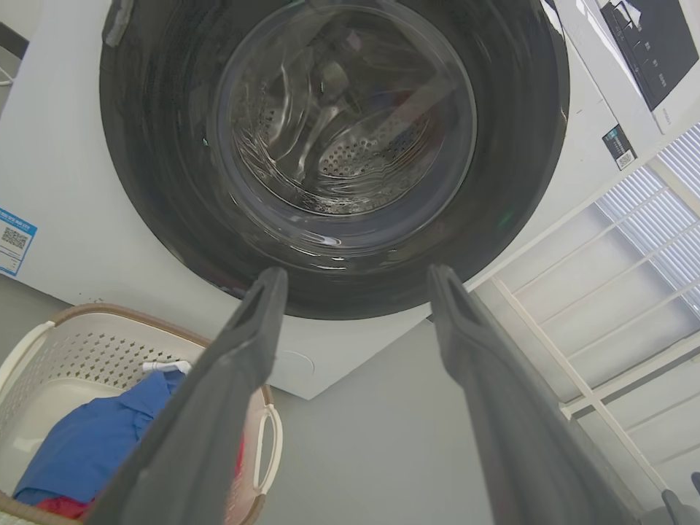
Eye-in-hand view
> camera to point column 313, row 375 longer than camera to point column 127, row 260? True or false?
True
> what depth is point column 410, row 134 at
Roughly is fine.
44 centimetres
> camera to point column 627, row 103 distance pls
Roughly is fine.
40 centimetres
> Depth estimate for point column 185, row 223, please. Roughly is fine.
44 centimetres
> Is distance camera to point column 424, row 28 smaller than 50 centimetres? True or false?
True
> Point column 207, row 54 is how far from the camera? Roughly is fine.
36 centimetres
